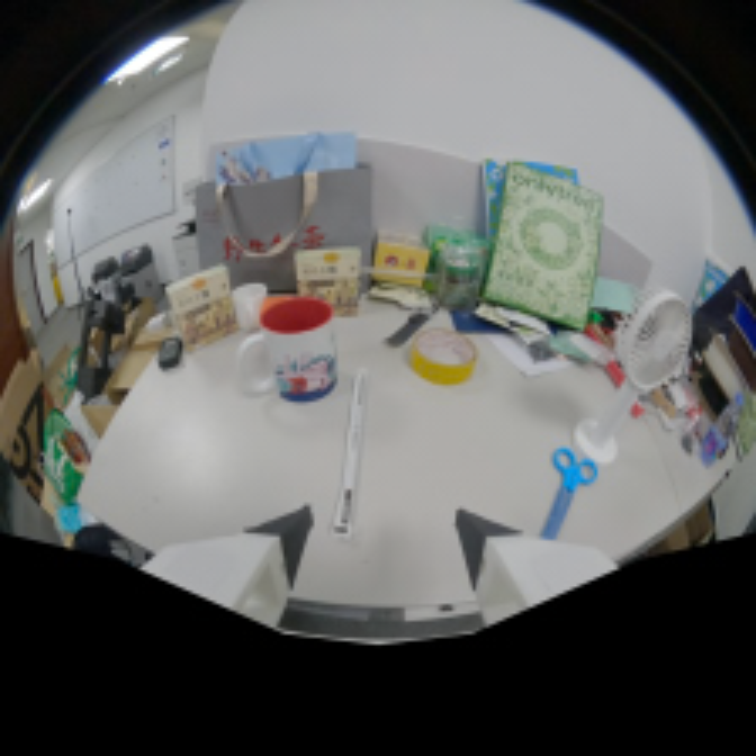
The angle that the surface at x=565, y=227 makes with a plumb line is 24 deg.
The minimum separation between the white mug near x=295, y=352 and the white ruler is 2 cm.
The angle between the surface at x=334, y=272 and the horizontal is 87 deg.
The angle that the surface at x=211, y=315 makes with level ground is 88 deg.
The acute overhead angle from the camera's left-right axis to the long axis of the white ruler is 87 deg.
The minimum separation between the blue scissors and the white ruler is 17 cm.
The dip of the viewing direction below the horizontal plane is 41 deg.
